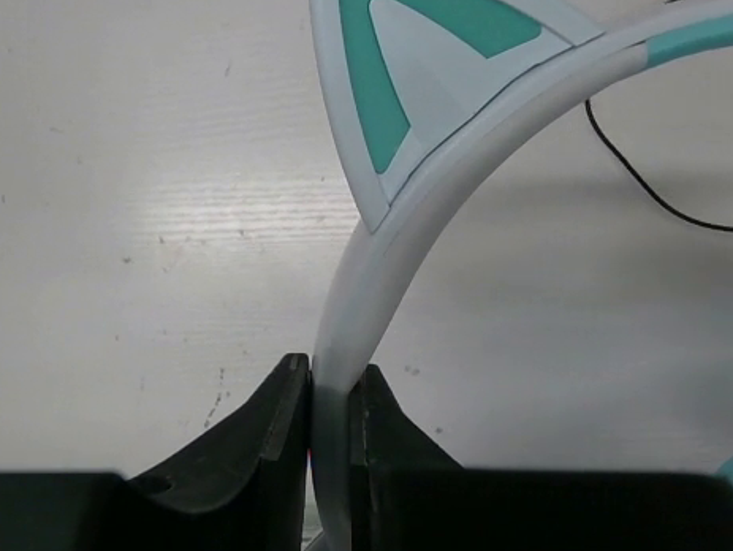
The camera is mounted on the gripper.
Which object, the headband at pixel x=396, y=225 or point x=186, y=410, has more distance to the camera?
point x=186, y=410
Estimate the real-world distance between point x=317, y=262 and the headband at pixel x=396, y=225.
My estimate is 0.259 meters.
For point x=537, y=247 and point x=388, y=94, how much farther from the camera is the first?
0.250 meters more distance.
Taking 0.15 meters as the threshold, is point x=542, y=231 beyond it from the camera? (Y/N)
Y
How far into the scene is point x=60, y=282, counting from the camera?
Close to 0.389 meters.
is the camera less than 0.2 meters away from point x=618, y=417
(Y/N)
N
